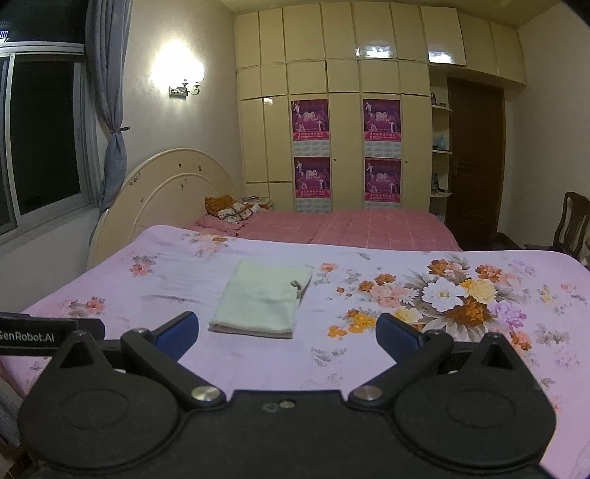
From this vantage point, how far off is the point at <114, 313>? Round it.
=> Approximately 23 in.
Can you tell if the point at <385, 156> is closer to the camera than the point at <207, 299>?
=> Nope.
Quick one: depth of the point at <146, 311>? Round it.
=> Approximately 24 in.
Please compute the straight-line distance between the point at <146, 311> and the point at <263, 308>. Round it.
=> Approximately 12 in.
